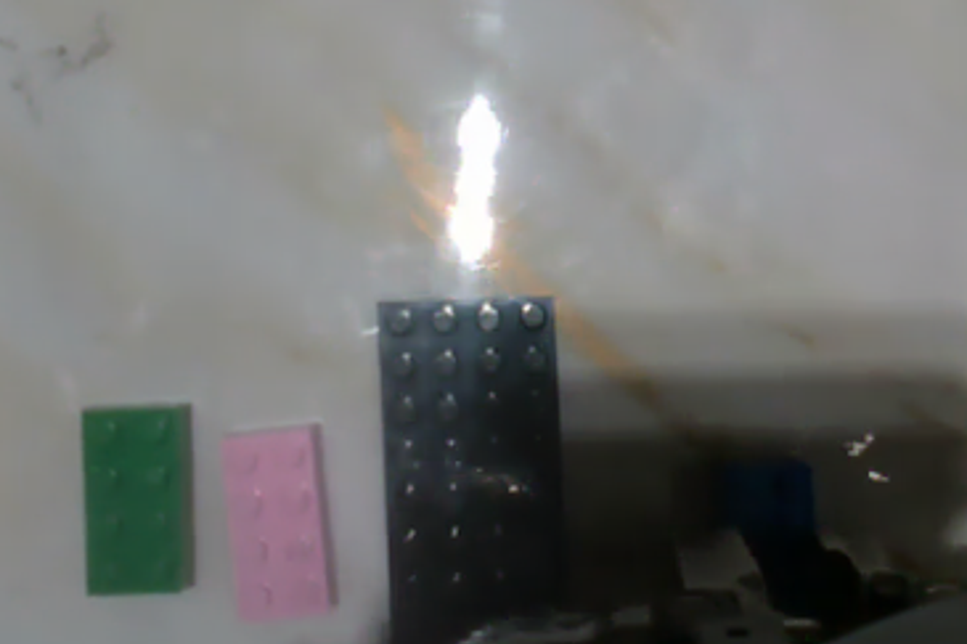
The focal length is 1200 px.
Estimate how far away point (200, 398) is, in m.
0.216
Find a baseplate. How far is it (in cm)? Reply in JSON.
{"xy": [472, 428], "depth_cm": 21.7}
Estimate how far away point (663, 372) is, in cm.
22.1
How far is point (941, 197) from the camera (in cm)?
22.4
